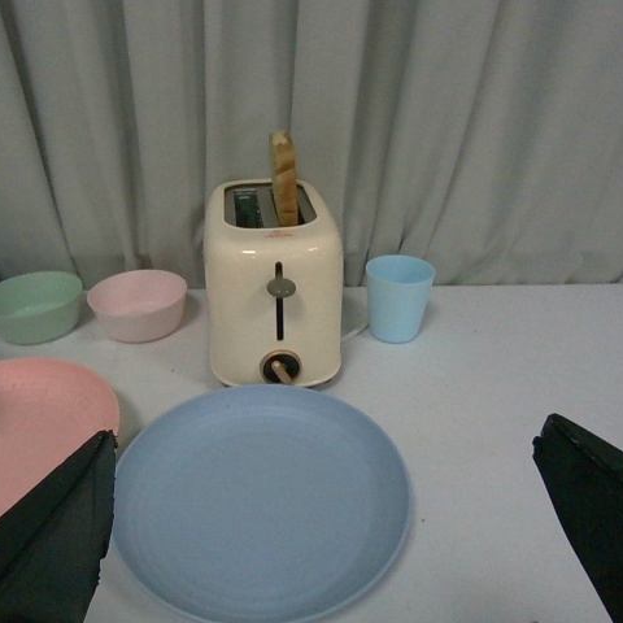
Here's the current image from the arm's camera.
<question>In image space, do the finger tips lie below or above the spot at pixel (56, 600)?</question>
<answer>Above</answer>
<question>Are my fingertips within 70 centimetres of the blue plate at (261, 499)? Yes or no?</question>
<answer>Yes</answer>
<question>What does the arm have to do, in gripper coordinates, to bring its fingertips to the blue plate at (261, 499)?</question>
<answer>Left by 1.1 centimetres, down by 25.5 centimetres, forward by 20.3 centimetres</answer>
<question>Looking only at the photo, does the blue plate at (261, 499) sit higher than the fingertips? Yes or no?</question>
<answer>No</answer>
